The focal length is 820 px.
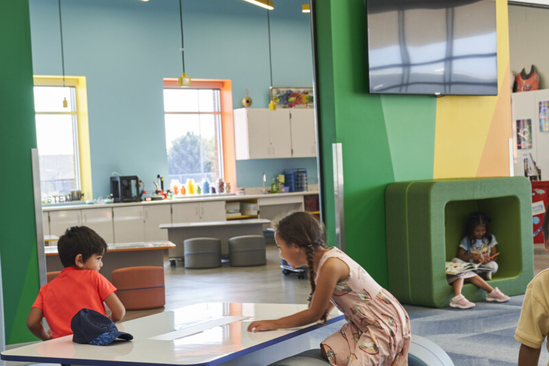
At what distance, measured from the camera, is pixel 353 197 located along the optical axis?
6526 mm

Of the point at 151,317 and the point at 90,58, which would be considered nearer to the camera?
the point at 151,317

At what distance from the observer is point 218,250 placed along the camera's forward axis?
9.89 metres

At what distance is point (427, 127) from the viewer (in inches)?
274

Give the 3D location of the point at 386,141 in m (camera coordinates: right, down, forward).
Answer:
(0.92, -0.34, 6.74)

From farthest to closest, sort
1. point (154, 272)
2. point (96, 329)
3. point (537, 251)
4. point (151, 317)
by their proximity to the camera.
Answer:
point (537, 251) > point (154, 272) > point (151, 317) > point (96, 329)

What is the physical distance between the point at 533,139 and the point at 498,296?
553 centimetres

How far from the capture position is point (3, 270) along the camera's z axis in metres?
5.25

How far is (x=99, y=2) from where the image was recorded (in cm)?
1186

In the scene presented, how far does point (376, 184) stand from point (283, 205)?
5958mm

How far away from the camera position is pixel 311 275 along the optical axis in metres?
3.15

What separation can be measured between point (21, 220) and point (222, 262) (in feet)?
16.9

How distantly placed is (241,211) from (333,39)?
5746 mm

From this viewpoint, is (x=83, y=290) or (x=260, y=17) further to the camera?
(x=260, y=17)

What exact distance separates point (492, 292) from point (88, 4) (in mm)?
7638

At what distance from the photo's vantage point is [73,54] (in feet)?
38.4

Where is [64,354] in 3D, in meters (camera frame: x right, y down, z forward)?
(-0.69, 0.57, 2.77)

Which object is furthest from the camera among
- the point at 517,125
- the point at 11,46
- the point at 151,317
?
the point at 517,125

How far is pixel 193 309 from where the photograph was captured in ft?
12.0

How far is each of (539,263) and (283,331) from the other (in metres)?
6.18

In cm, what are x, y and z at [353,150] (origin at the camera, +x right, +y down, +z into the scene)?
(63, -26, 657)

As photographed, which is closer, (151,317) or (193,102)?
(151,317)

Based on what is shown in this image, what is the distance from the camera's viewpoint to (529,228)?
6.70 meters
